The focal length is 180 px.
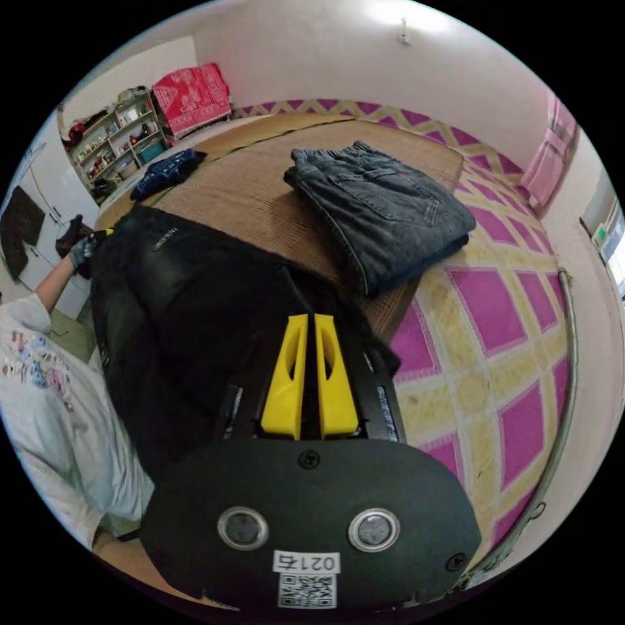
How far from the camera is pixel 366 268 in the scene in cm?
21.0

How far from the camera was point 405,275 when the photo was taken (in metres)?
0.241

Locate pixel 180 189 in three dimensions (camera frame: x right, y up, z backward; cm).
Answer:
(-49.5, 47.7, -47.0)

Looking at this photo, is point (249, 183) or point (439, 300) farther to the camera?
point (249, 183)

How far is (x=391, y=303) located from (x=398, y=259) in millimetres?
69

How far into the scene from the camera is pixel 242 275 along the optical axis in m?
0.270

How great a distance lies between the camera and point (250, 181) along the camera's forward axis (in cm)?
42.6

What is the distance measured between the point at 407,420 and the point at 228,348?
249mm

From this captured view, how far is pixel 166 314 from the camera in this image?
0.248 meters

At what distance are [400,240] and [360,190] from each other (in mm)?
127

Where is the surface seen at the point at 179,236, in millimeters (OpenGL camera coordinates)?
(-315, 191, -339)

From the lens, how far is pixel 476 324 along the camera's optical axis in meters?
0.238

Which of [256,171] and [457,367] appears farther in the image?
[256,171]

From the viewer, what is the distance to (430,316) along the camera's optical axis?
24.8 centimetres

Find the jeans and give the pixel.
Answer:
[195,279]

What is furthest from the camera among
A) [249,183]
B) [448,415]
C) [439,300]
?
[249,183]

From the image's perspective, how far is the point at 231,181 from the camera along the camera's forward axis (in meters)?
0.439

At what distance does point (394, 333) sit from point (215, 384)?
0.246m
